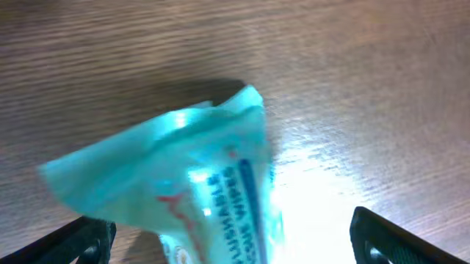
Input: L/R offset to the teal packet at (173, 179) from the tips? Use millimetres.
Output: 17 millimeters to the left.
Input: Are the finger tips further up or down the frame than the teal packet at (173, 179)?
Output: Down.
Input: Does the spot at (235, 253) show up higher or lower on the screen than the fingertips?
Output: Lower.
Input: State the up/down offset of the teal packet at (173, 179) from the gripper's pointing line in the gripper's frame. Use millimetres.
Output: 30 millimeters up.
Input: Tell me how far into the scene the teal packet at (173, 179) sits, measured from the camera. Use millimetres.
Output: Approximately 68 millimeters.
